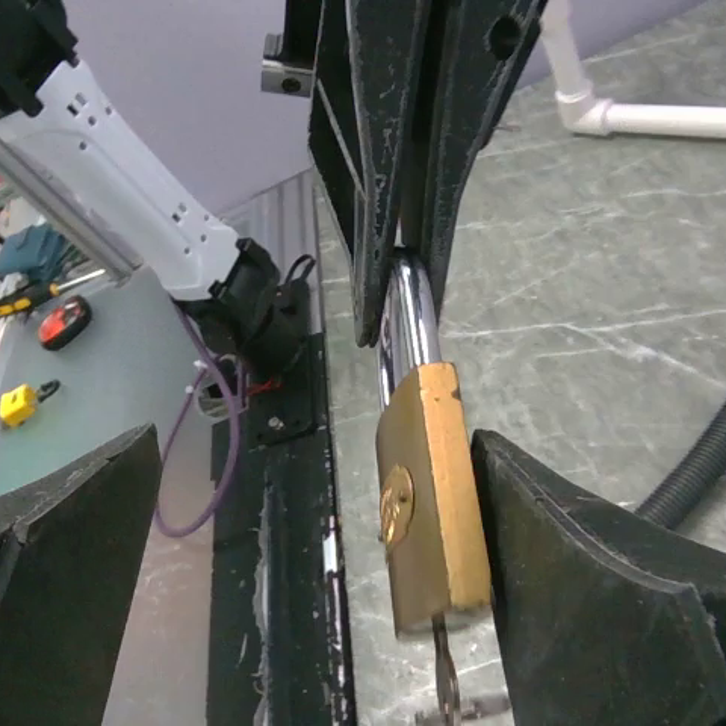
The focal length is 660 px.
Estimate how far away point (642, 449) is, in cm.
45.8
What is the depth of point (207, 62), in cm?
73.0
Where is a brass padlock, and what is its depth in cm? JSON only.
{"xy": [430, 510], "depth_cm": 13.1}
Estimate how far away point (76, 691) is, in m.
0.103
